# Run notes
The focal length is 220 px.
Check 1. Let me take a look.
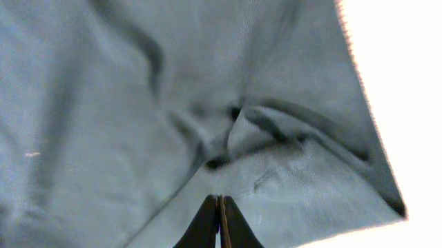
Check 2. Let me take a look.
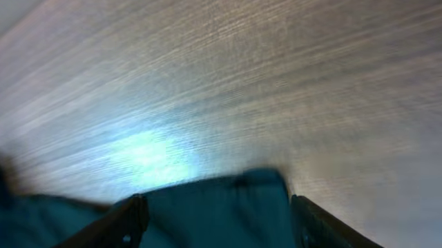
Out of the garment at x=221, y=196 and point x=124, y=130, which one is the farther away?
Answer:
Point x=124, y=130
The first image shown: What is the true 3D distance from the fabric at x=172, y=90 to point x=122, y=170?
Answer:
9.6 cm
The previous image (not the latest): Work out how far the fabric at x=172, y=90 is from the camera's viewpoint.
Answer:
16.6 cm
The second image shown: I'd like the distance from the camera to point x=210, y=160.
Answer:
18.7 cm
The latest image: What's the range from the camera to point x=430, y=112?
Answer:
13.0 cm
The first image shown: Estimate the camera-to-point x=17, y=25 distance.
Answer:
19.2 cm
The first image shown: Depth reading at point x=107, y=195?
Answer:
22.2 cm
